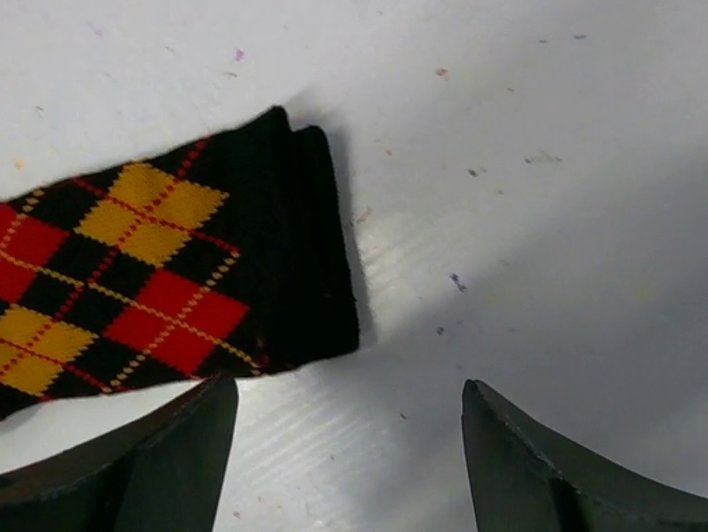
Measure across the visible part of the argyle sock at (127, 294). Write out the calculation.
True size ≈ 7.4 cm
Endpoints: (99, 171), (148, 384)
Size in the image = √((148 - 99)² + (384 - 171)²) = 219 px
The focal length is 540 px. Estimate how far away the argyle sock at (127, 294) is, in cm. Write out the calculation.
Distance from the camera = focal length × true size / size in the image = 540 × 7.4 / 219 = 18.2 cm
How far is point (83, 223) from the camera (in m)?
0.186
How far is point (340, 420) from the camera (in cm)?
18.3
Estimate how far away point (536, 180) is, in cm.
15.9
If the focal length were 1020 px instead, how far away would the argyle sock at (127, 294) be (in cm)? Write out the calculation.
Distance from the camera = focal length × true size / size in the image = 1020 × 7.4 / 219 = 34.5 cm
